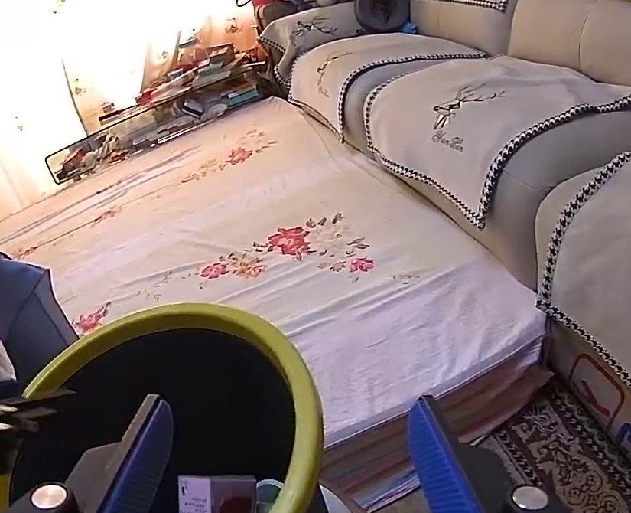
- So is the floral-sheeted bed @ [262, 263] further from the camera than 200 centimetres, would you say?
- No.
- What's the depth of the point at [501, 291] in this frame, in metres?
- 0.905 metres.
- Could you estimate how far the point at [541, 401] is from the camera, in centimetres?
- 88.5 centimetres.
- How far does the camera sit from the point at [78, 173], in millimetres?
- 2309 millimetres.
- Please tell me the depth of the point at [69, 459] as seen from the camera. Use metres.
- 0.297 metres.
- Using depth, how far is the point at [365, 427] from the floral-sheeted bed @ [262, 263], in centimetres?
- 56.8 centimetres.
